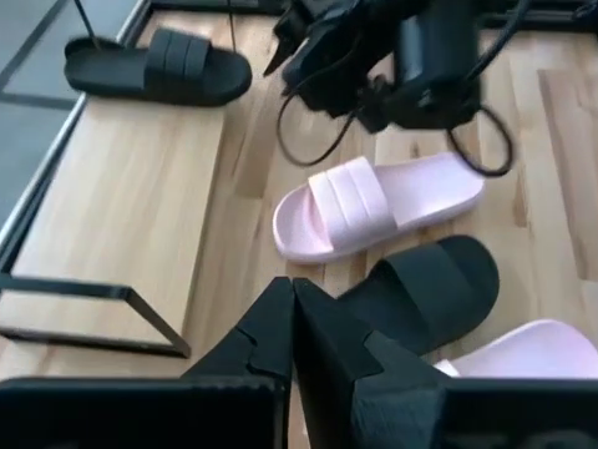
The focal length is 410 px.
How big is the sideways gap from the hand to the shelf board at (135, 187), and which way (cm)? Roughly is fine.
left 16 cm

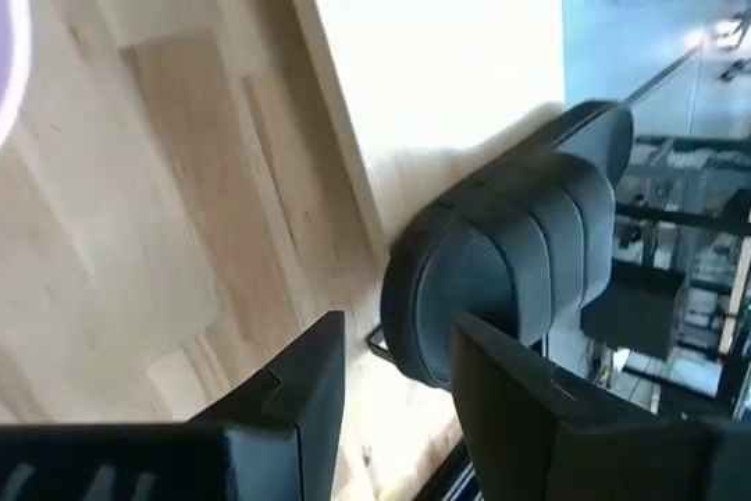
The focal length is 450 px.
How big is the sideways gap from the hand to the shelved black slide at (504, 279), and which way (cm)? Roughly is fine.
right 6 cm

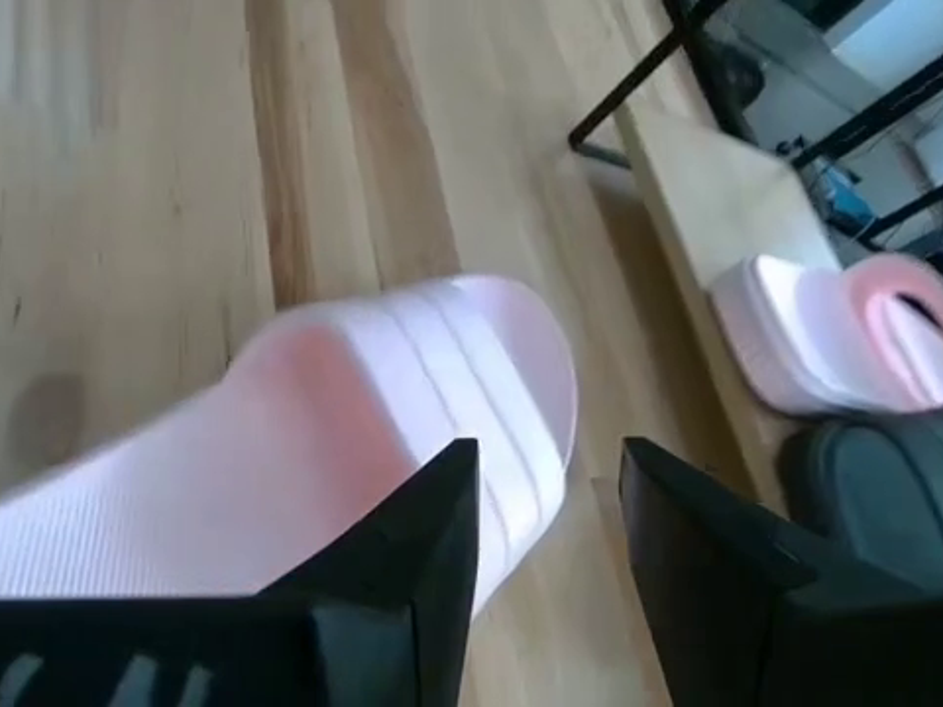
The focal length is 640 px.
How big is the sideways gap from the hand to the pink strap at (407, 425), and which way (cm)? Roughly is fine.
left 3 cm

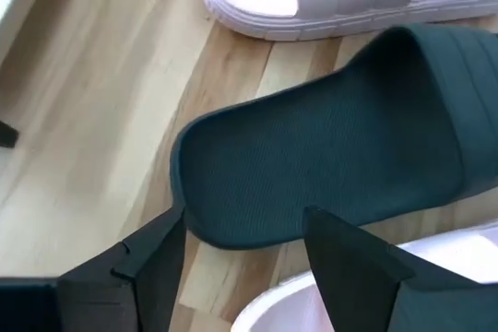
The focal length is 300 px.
How big is the sideways gap from the hand to the black slide at (332, 148), and which way (cm)? Roughly is fine.
right 5 cm

